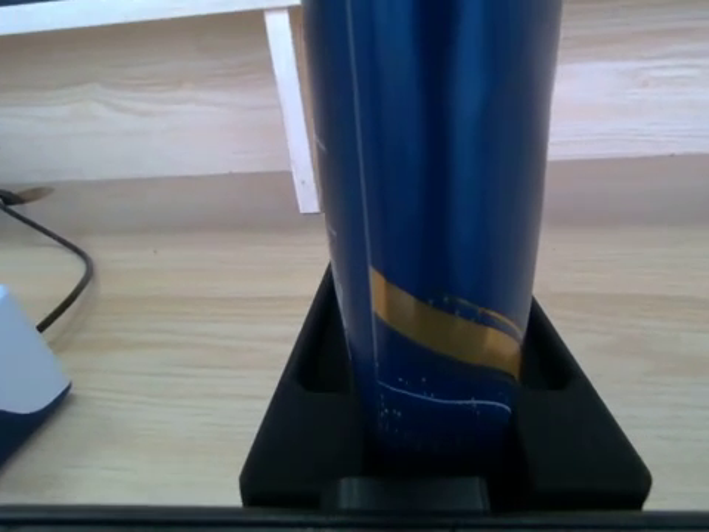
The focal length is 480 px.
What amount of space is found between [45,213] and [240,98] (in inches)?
8.76

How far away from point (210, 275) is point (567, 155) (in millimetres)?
337

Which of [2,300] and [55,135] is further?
[55,135]

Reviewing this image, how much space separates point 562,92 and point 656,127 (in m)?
0.094

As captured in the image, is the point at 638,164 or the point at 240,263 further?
the point at 638,164

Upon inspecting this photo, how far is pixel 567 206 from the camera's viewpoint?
368 millimetres

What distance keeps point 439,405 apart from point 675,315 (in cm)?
24.5

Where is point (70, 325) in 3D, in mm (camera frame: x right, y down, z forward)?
(-181, 38, 316)

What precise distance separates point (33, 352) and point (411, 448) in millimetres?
229

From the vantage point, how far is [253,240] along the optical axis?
386 millimetres

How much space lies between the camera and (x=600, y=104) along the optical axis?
41.8 centimetres

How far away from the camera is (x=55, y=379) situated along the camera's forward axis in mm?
247

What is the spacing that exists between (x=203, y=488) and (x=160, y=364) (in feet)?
0.301

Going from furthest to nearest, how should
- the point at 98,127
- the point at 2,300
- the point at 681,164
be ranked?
1. the point at 98,127
2. the point at 681,164
3. the point at 2,300

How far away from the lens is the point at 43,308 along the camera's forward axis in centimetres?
33.6

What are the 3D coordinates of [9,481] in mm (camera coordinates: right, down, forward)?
(-149, 93, 215)

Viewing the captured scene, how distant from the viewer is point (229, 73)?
1.525 feet

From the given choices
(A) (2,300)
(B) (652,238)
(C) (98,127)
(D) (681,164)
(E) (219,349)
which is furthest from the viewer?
(C) (98,127)

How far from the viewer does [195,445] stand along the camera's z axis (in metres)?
0.218

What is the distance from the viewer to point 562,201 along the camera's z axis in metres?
0.374

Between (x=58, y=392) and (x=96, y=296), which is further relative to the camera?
(x=96, y=296)

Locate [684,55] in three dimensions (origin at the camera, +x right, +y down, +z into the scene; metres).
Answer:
(0.278, -0.177, 0.388)

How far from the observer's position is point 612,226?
337mm
